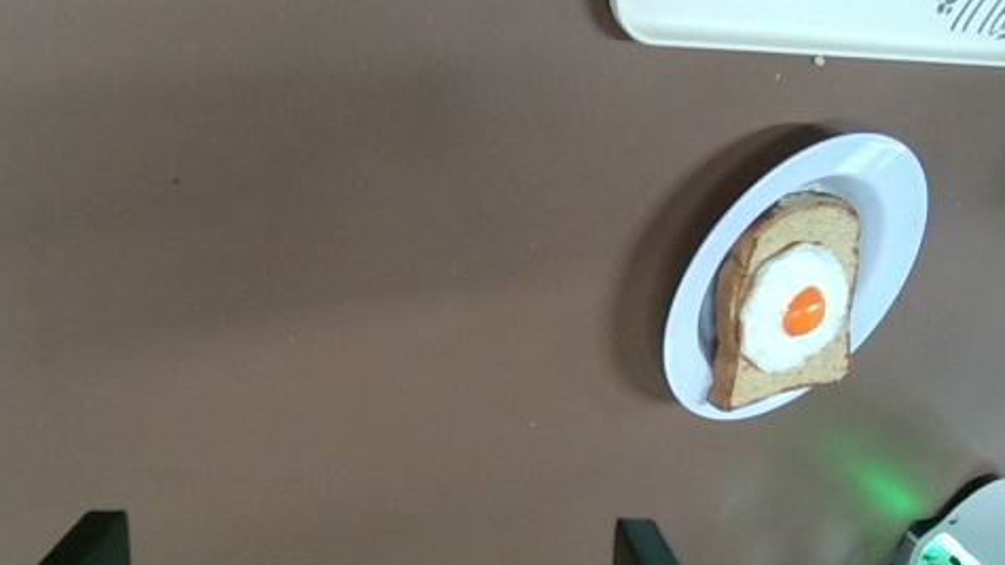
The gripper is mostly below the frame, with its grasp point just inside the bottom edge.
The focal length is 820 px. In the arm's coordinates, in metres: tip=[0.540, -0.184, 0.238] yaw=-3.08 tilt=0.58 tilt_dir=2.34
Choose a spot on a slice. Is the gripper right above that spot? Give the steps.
Slice: pixel (769, 350)
Spot straight below the gripper: (179, 143)
Gap right in the picture: about 0.345 m
Gap up in the picture: about -0.194 m
Picture right, in the arm's axes = (cos(yaw), sin(yaw)) = (cos(-3.08), sin(-3.08)) = (-0.998, -0.062)
Picture up, in the arm's axes = (-sin(yaw), cos(yaw)) = (0.062, -0.998)
Move = gap right * picture right + gap up * picture up = 0.345 * (-0.998, -0.062) + (-0.194) * (0.062, -0.998) = (-0.356, 0.172) m
Goal = tip + move = (0.540, -0.184) + (-0.356, 0.172) = (0.184, -0.012) m
Length of the move = sqrt((-0.356)^2 + 0.172^2) = 0.395 m
Lined up (within 0.02 m)? 0.395 >= 0.02, so no
